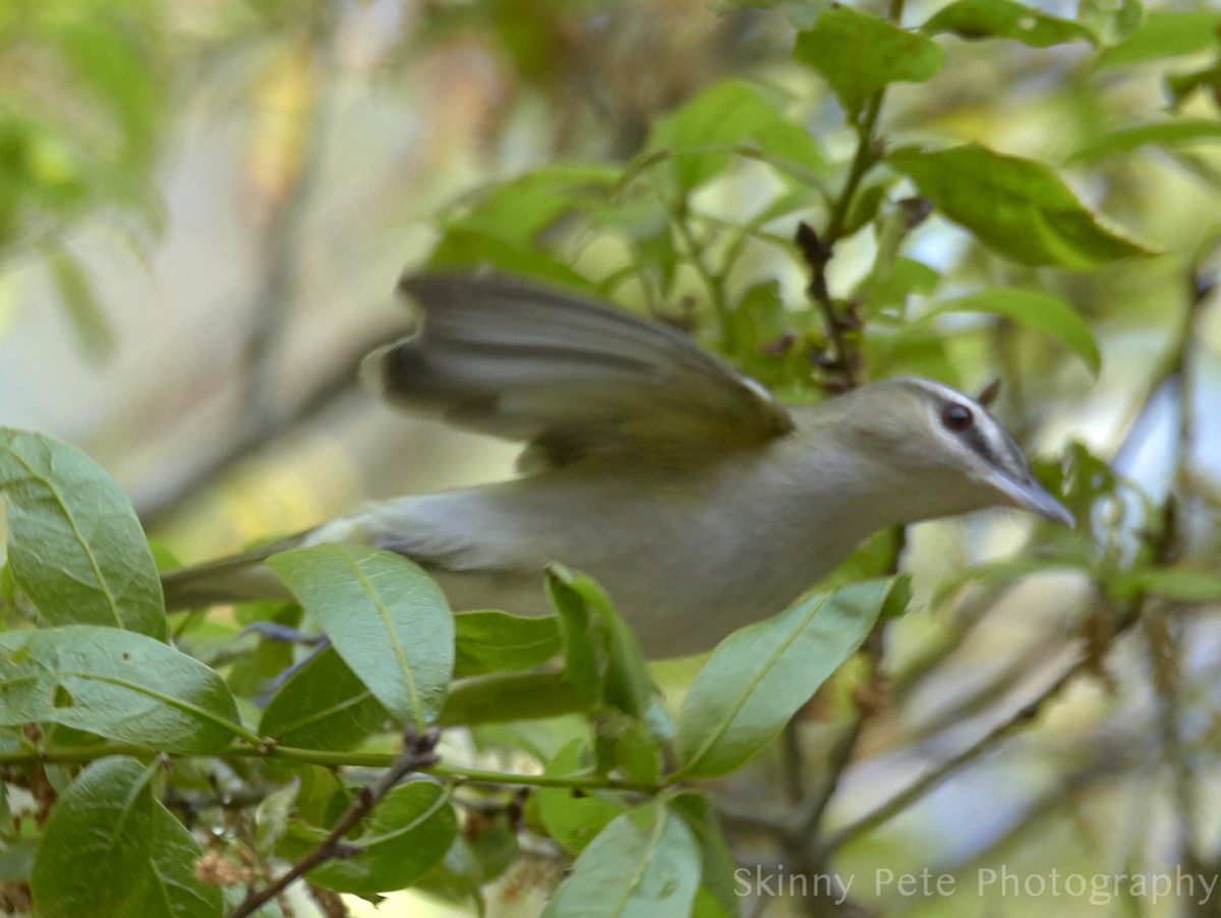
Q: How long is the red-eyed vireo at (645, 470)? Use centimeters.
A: About 13.6 cm.
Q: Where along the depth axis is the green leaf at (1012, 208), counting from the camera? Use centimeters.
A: 26.0 cm, roughly.
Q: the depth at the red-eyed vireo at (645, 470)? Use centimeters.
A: Roughly 30.0 cm.
